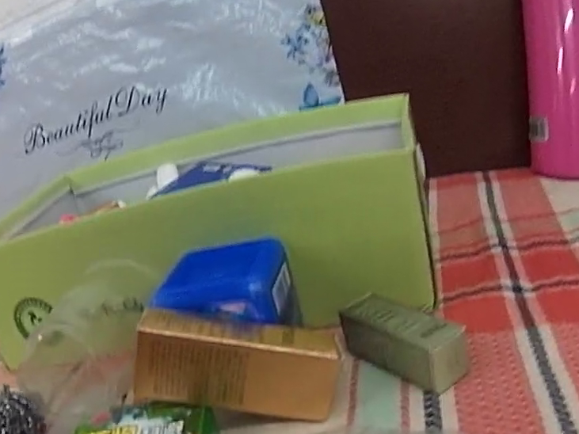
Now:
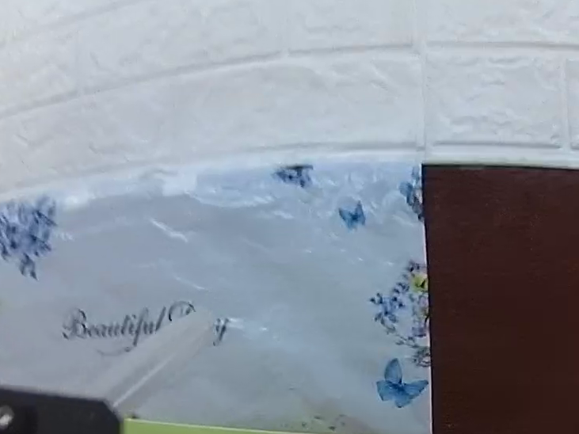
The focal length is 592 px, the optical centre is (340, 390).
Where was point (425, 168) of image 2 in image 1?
out of view
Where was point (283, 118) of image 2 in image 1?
out of view
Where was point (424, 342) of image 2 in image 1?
[331, 65]
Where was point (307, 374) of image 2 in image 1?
[240, 116]
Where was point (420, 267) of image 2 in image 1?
[316, 8]
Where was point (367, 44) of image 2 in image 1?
out of view
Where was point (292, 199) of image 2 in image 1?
out of view
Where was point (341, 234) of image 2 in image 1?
out of view
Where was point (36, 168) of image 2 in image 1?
out of view
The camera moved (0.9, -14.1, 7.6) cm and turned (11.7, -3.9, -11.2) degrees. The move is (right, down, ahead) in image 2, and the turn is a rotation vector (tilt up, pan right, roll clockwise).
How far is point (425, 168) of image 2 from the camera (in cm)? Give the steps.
In image 1: out of view, so can't triangulate
Depth ≈ 38.5 cm
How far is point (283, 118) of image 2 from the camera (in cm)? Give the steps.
In image 1: out of view, so can't triangulate
Depth ≈ 41.4 cm
